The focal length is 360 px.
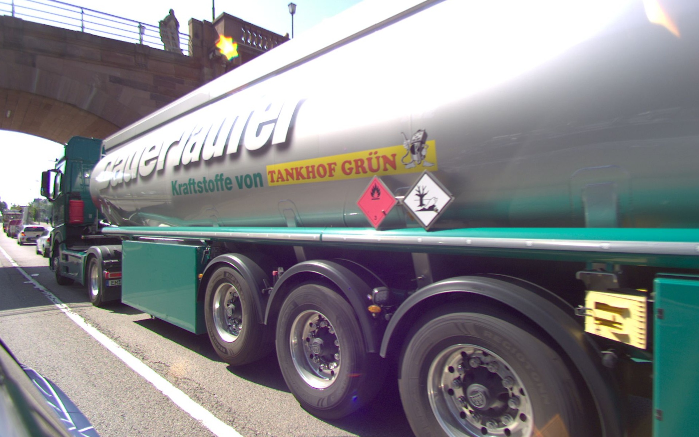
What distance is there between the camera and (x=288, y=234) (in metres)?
3.00

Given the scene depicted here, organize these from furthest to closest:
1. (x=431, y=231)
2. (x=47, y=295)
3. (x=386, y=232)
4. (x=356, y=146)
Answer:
1. (x=47, y=295)
2. (x=356, y=146)
3. (x=386, y=232)
4. (x=431, y=231)

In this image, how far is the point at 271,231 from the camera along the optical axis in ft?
10.4

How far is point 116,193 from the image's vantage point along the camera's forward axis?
6600mm

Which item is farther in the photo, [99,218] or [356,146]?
[99,218]

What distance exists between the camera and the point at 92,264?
7234 mm

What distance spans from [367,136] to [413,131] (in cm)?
37

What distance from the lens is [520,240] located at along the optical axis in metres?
1.84

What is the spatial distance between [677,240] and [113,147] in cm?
918

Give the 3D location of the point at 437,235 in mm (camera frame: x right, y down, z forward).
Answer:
(539, 105, 2098)

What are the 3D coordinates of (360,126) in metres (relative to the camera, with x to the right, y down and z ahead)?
(0.12, -0.64, 2.64)

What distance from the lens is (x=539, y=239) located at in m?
1.76

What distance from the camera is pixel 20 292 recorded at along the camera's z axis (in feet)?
28.0

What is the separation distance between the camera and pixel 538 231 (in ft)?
5.86

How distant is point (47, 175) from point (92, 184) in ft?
10.8

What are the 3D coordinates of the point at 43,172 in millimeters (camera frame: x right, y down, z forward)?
(-8009, -1160, 9679)

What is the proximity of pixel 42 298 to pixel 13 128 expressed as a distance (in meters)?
12.1

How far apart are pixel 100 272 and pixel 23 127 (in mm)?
13379

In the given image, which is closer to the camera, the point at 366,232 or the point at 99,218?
the point at 366,232

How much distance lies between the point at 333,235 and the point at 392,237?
55cm

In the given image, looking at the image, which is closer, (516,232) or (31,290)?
(516,232)

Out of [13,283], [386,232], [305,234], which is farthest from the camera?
[13,283]

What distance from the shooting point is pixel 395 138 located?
95.2 inches
